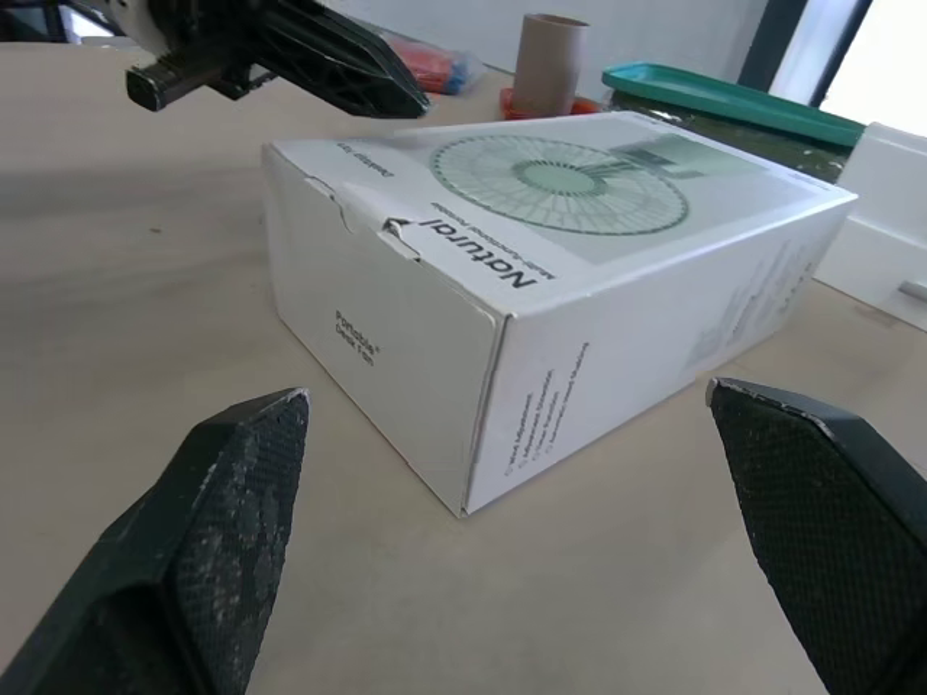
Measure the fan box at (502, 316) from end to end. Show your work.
Real size ≈ 25.2 cm
Edges: (296, 335), (800, 290)
Apparent size = √((800 - 296)² + (335 - 290)²) = 506 px
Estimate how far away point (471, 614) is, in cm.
16.6
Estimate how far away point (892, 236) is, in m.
0.33
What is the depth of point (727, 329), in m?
0.26
